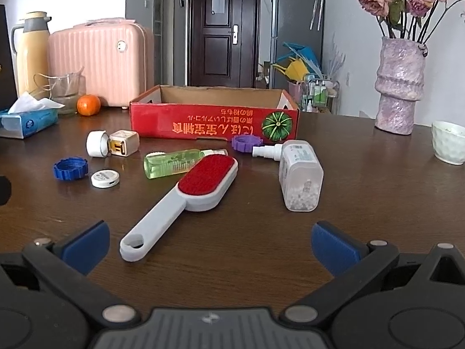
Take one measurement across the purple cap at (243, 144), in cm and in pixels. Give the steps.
True size ≈ 5.6 cm
Endpoints: (230, 144), (263, 144)
Size in pixels = 263 - 230 = 33 px
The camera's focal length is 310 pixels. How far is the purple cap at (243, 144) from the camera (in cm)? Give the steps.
Distance from the camera = focal length · true size / size in pixels = 310 · 5.6 / 33 = 52.6 cm
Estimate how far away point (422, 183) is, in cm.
43.1
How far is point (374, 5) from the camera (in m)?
0.514
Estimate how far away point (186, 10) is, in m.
4.706
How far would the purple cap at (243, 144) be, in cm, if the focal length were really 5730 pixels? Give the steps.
Distance from the camera = focal length · true size / size in pixels = 5730 · 5.6 / 33 = 972.4 cm
